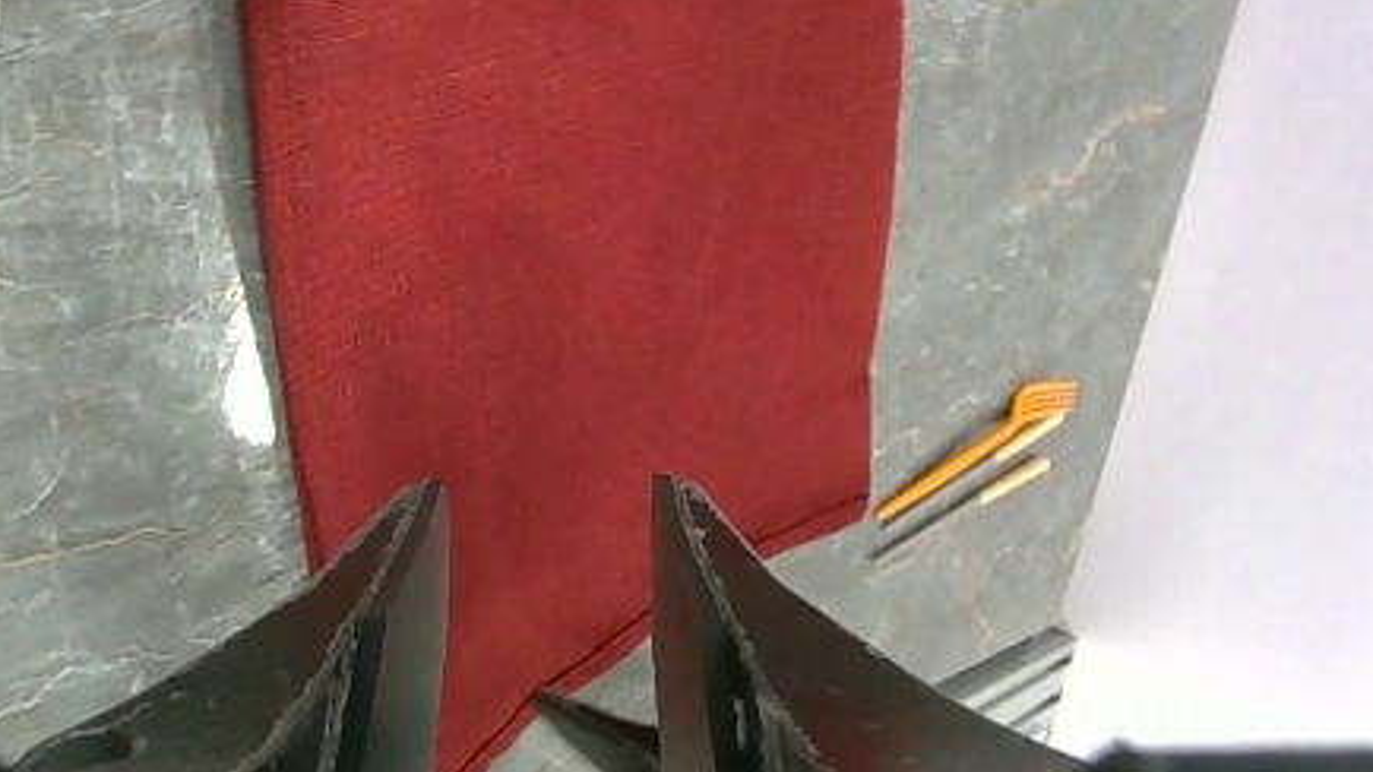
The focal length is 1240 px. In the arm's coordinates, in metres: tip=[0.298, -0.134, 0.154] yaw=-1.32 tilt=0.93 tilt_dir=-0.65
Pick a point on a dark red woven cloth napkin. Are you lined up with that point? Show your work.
Dark red woven cloth napkin: at (580, 131)
Going straight down, the gripper lands at: (16, 269)
Offset right in the image ~ 0.156 m
Offset up in the image ~ 0.008 m
Image right, in the arm's axes = (cos(yaw), sin(yaw)) = (cos(-1.32), sin(-1.32)) = (0.248, -0.969)
Image up, in the arm's axes = (-sin(yaw), cos(yaw)) = (0.969, 0.248)
Move = offset right * image right + offset up * image up = 0.156 * (0.248, -0.969) + 0.008 * (0.969, 0.248) = (0.046, -0.149) m
Target = tip + move = (0.298, -0.134) + (0.046, -0.149) = (0.344, -0.283) m
Distance to move = sqrt(0.046**2 + (-0.149)**2) = 0.156 m
Lined up (within 0.02 m)? 0.156 >= 0.02, so no
